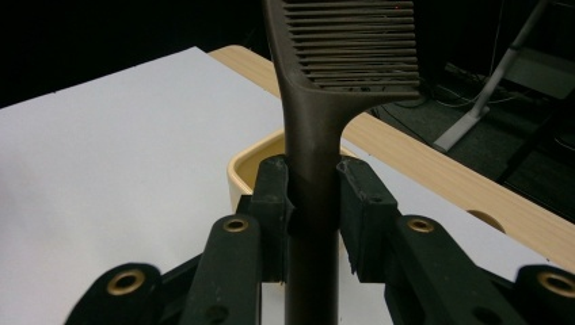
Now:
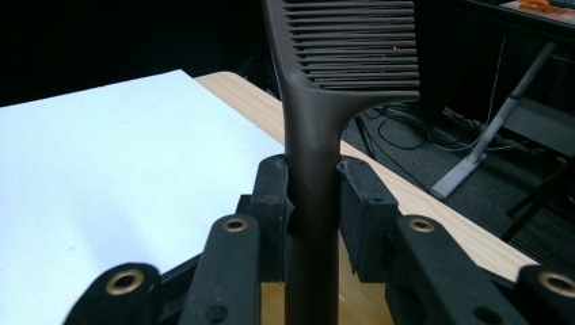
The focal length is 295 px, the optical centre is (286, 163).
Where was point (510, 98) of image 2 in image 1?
[510, 49]
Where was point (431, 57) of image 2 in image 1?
[431, 13]
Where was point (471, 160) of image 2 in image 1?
[473, 114]
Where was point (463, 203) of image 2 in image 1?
[464, 155]
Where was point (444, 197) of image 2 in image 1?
[446, 150]
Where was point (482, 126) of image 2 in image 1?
[485, 80]
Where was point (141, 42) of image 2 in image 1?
[152, 23]
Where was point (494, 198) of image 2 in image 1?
[495, 149]
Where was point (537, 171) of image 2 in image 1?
[541, 120]
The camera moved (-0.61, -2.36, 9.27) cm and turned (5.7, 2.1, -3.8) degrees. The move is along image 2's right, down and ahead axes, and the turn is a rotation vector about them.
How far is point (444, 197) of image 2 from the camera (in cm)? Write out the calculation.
In image 1: (446, 150)
Lens distortion: small
With the camera's turn undone = (446, 150) rotated by (-5.7, -2.1, 3.8) degrees = (432, 189)
Parallax in x = 432 − 444 = -12 px
Pixels from centre = 432 − 286 = 146 px
Depth = (focal length × move right − pixels from centre × move ahead) / parallax = (295 × (-0.61) − 146 × 9.27) / (-12) = (-179.95 − 1353.42) / (-12) = -1533.37 / (-12) = 127.8 cm
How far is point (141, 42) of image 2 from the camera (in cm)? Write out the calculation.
In image 1: (152, 23)
Lens distortion: small
With the camera's turn undone = (152, 23) rotated by (-5.7, -2.1, 3.8) degrees = (153, 47)
Parallax in x = 153 − 141 = 12 px
Pixels from centre = 153 − 286 = -133 px
Depth = (focal length × move right − pixels from centre × move ahead) / parallax = (295 × (-0.61) − (-133) × 9.27) / 12 = (-179.95 − (-1232.91)) / 12 = 1052.96 / 12 = 87.7 cm
